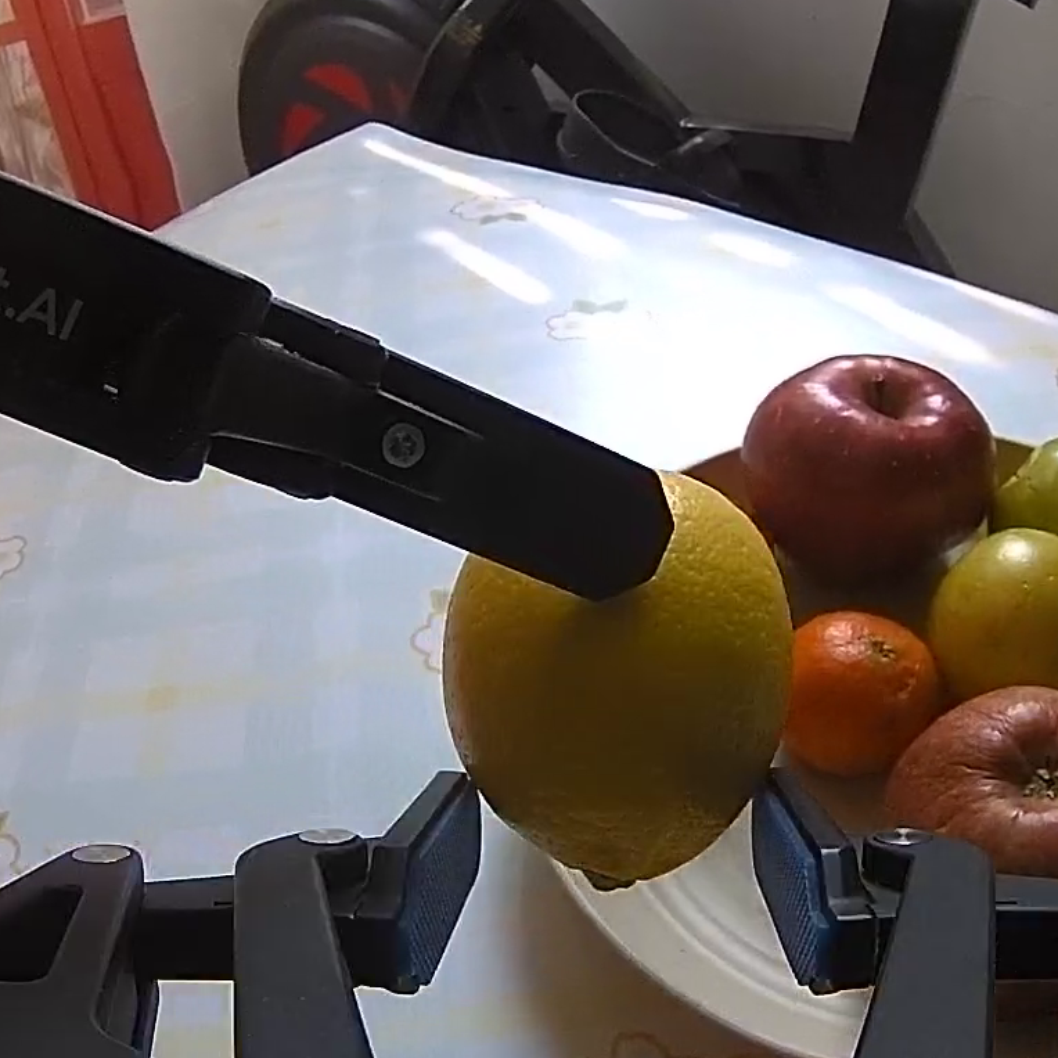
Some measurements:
Can you estimate how wide the shiny red apple at pixel (867, 461) actually is?
About 0.067 meters.

When you look at this photo, can you tell me which of the two, the yellow fruit at pixel (612, 730) or the shiny red apple at pixel (867, 461), is positioned farther away from the camera that took it?
The shiny red apple.

The shiny red apple at pixel (867, 461) and the exercise bike at pixel (421, 18): distance?
About 0.855 meters.

